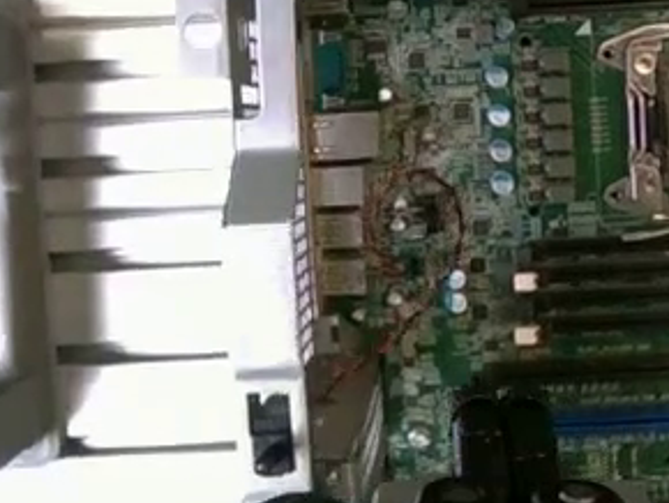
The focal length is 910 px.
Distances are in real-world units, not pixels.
Checking: how far is point x=508, y=65 from point x=294, y=324?
7.0 inches.
Estimate depth: point x=229, y=282.
8.6 inches.
Which is nearer in depth, point x=294, y=324 or point x=508, y=65?
Point x=294, y=324.
how far away is point x=391, y=12 from the camera in this shot
13.9 inches.
How much is the distance from point x=229, y=282 to point x=21, y=8?
8.9 inches.
